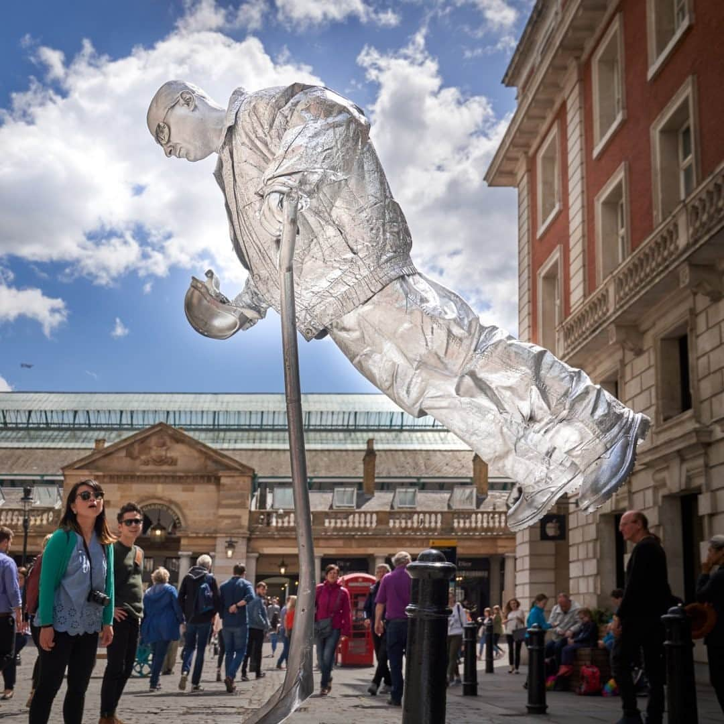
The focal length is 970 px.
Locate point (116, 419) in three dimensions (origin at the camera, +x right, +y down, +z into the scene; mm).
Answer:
(-15815, 3743, 62531)

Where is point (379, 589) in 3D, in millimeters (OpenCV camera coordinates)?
(185, 2463, 10484)

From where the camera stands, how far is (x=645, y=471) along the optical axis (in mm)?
15930

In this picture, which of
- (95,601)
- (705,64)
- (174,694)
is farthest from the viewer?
(705,64)

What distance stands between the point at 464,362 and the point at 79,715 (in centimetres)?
298

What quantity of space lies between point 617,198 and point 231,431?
46128 mm

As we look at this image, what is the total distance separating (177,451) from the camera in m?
50.8

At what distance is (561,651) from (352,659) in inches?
320

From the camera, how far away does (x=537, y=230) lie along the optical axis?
2248 centimetres

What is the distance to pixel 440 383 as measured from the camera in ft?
12.4

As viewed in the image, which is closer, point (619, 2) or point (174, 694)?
point (174, 694)

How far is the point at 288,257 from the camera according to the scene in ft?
11.3

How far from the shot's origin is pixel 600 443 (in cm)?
370

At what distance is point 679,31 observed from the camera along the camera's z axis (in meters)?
14.4

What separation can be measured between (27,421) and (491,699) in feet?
182

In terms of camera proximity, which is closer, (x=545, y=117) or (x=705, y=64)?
(x=705, y=64)

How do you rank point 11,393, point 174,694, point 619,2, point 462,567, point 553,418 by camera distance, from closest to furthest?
1. point 553,418
2. point 174,694
3. point 619,2
4. point 462,567
5. point 11,393

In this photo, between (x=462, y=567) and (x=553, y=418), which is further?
(x=462, y=567)

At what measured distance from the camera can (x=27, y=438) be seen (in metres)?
59.8

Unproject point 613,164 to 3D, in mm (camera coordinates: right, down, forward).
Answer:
(4551, -3569, 17516)

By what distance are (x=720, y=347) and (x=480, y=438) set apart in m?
10.3

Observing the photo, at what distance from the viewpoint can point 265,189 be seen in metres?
3.47

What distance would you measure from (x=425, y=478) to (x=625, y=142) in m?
40.6
